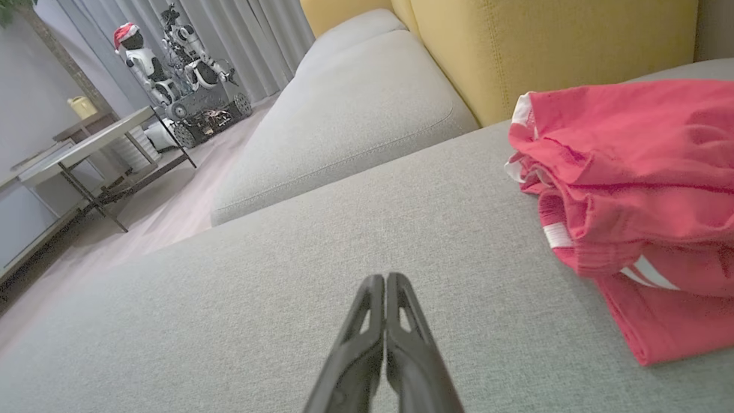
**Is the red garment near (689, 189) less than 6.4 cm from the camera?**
No.

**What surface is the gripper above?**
A grey fabric sofa seat.

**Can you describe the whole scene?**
A grey sofa with yellow back cushions fills most of the view, and a bundled red garment with white trim lies on it at the right. A dark gripper points in from the bottom edge. In the background at the upper left are a table, grey curtains and black-and-white robots, one wearing a red and white hat.

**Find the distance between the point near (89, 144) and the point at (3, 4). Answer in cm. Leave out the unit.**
176.3

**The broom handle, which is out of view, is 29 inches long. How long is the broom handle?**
The broom handle is 29 inches long.

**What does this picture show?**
A gripper is held over a grey sofa seat with a folded red garment on the right, and there are robots in the background.

